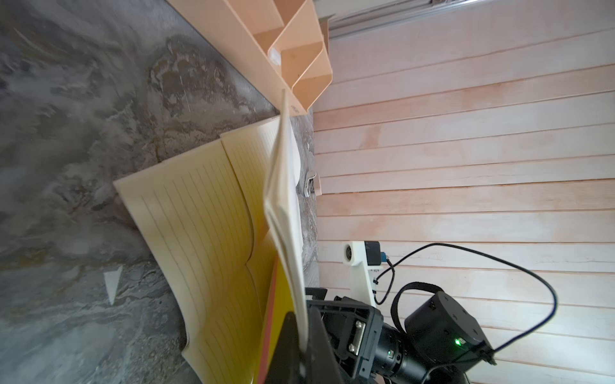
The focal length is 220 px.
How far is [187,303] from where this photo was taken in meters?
0.170

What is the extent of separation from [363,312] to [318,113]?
574 millimetres

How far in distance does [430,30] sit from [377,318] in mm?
699

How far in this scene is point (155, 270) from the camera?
15.2 cm

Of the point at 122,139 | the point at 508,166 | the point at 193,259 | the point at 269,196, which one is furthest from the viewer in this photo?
the point at 508,166

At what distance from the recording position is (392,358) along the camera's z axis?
25.4cm

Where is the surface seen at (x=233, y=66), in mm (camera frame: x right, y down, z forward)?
(-79, -142, 251)

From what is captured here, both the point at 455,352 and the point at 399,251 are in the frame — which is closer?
the point at 455,352

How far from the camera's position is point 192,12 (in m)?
0.172

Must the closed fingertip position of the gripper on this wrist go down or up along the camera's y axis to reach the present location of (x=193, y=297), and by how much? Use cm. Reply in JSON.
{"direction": "down", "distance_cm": 2.7}

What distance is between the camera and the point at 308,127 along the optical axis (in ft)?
1.871

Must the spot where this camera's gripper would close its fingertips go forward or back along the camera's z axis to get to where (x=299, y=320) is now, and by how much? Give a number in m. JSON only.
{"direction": "back", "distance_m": 0.020}

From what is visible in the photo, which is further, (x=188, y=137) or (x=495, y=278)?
(x=495, y=278)

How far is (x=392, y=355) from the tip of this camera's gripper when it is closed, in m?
0.230

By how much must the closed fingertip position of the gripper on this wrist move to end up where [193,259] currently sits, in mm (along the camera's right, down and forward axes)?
(-89, -2, 82)

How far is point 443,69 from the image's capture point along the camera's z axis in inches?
22.62

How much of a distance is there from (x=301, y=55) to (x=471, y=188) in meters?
0.545

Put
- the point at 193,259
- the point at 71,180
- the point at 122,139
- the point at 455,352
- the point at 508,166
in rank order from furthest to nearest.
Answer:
the point at 508,166 → the point at 455,352 → the point at 193,259 → the point at 122,139 → the point at 71,180

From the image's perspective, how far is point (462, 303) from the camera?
1.907 ft

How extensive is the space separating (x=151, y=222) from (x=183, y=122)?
3.24 inches

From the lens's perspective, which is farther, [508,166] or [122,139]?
[508,166]

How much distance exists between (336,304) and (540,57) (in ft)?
2.422

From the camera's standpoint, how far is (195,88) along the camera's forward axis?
19.5cm

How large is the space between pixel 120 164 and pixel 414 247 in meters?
0.662

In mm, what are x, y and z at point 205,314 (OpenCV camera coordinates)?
(-84, 97, 188)

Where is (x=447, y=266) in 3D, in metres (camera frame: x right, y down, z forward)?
(0.399, 0.179, 0.589)

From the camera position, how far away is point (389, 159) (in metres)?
0.622
